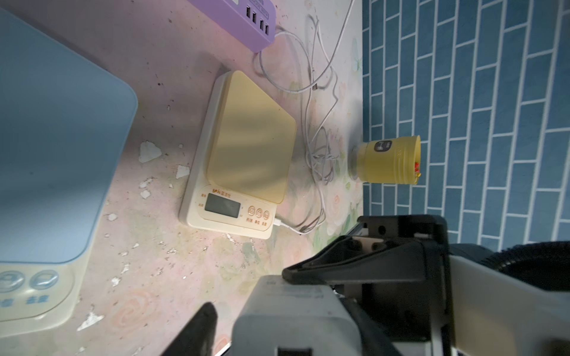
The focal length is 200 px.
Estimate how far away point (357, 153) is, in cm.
54.5
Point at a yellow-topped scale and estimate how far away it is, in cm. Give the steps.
Position in the image: (246, 138)
Edges: (223, 232), (262, 90)
Span in the image = √((262 - 223)² + (232 - 90)²) = 147 px
True span ≈ 17.0 cm
Distance from the camera = focal length × true span / span in the image = 200 × 17.0 / 147 = 23.1 cm
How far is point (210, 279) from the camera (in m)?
0.25
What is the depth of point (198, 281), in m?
0.24
